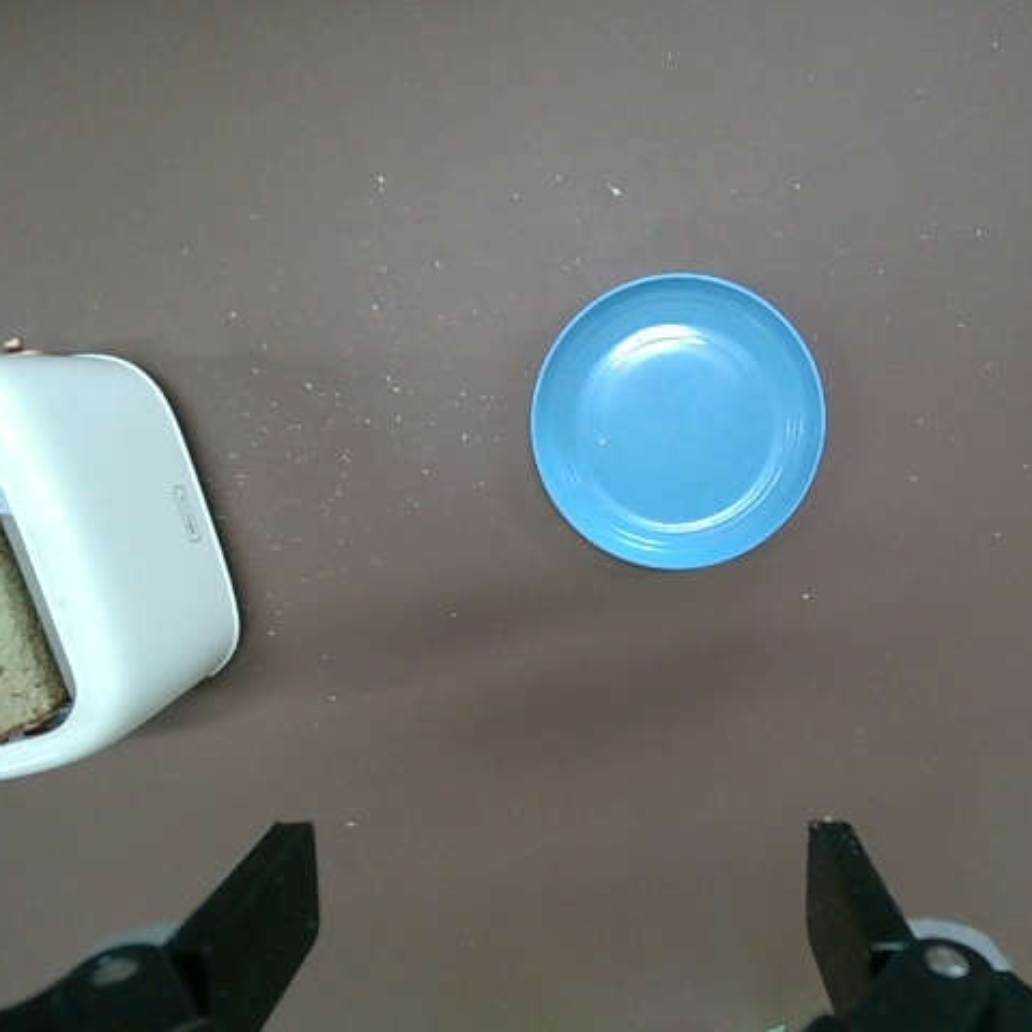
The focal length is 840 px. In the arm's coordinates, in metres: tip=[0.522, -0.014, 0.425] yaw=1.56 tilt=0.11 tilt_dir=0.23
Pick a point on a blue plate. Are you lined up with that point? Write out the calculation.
Blue plate: pixel (680, 398)
Spot straight below the gripper: (586, 496)
Offset right in the image ≈ 0.066 m
Offset up in the image ≈ 0.066 m
Image right, in the arm's axes = (cos(yaw), sin(yaw)) = (cos(1.56), sin(1.56)) = (0.011, 1.000)
Image up, in the arm's axes = (-sin(yaw), cos(yaw)) = (-1.000, 0.011)
Move = offset right × image right + offset up × image up = 0.066 × (0.011, 1.000) + 0.066 × (-1.000, 0.011) = (-0.065, 0.067) m
Goal = tip + move = (0.522, -0.014) + (-0.065, 0.067) = (0.457, 0.053) m
Distance to move = √((-0.065)² + 0.067²) = 0.093 m
Lined up (within 0.02 m)? 0.093 ≥ 0.02, so no
